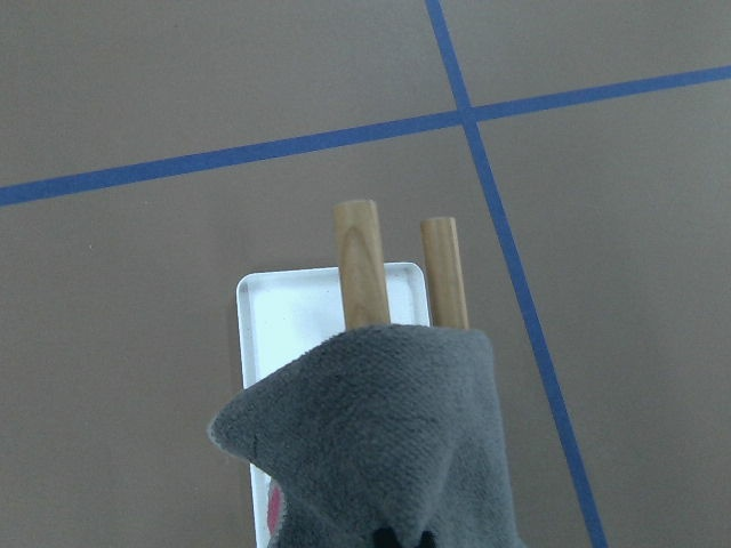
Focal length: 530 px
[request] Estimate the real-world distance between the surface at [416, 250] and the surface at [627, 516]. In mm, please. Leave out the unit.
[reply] 209
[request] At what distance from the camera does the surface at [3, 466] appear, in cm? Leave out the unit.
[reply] 25.1
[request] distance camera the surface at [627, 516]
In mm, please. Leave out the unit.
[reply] 325
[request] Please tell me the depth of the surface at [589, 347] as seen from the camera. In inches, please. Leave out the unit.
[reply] 13.3
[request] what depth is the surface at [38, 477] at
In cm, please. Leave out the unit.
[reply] 25.4
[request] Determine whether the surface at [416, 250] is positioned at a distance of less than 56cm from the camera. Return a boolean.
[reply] true
